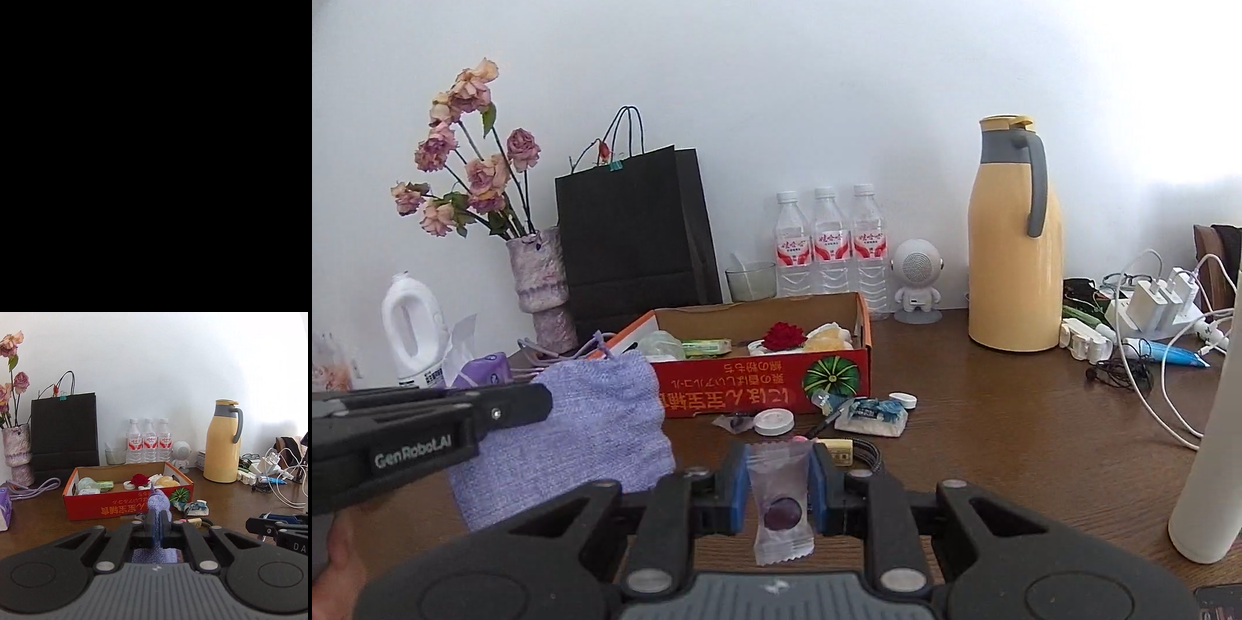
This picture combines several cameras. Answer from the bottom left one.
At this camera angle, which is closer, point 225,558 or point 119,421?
point 225,558

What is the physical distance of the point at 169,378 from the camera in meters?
0.699

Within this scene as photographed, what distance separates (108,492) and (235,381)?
2.648 ft

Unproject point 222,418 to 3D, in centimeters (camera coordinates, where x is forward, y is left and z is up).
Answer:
(59.9, -25.2, 17.4)

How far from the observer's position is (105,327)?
559 mm

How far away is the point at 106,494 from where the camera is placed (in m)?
0.392

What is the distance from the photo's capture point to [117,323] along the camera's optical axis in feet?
1.851

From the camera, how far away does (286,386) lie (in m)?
0.877

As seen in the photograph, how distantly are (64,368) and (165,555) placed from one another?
0.747m

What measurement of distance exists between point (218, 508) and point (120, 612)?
474 mm

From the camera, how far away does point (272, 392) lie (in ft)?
2.815

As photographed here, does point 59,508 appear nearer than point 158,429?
Yes

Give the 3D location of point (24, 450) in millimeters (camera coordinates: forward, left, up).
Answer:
(529, 482, 62)

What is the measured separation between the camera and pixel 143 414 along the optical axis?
0.716 metres

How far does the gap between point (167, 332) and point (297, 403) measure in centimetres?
107.8

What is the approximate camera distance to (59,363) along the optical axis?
1.829ft

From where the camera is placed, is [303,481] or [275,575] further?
[303,481]

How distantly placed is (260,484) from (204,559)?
66.4 cm

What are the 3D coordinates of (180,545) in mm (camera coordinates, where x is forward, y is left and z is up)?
(93, -15, -45)

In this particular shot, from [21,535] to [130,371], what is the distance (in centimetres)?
68.1

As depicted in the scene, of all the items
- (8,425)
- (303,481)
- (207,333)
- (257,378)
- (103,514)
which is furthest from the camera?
(257,378)

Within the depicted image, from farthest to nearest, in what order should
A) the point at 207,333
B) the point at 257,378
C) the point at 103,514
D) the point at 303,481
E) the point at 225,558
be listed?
1. the point at 257,378
2. the point at 207,333
3. the point at 303,481
4. the point at 103,514
5. the point at 225,558

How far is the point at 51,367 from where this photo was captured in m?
0.553
